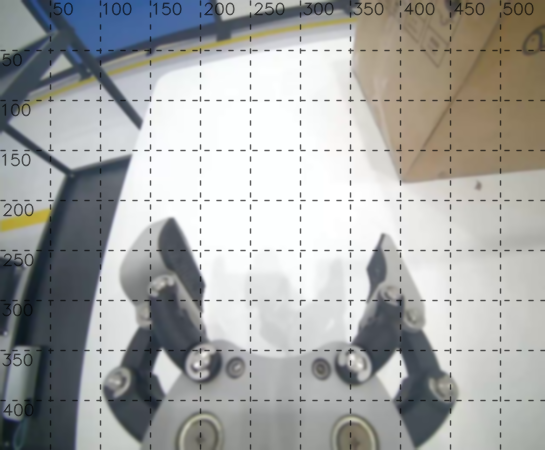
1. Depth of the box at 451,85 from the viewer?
Approx. 12.8 cm
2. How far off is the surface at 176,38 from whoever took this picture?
Approx. 175.9 cm
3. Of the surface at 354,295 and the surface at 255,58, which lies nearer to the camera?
The surface at 354,295
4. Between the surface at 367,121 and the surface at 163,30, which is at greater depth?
The surface at 163,30
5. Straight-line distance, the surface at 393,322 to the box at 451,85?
Approx. 16.3 cm
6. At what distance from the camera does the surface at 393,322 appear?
Approx. 7.0 cm
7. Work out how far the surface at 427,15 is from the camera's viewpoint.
Approx. 13.4 cm
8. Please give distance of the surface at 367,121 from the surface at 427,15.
Approx. 13.3 cm
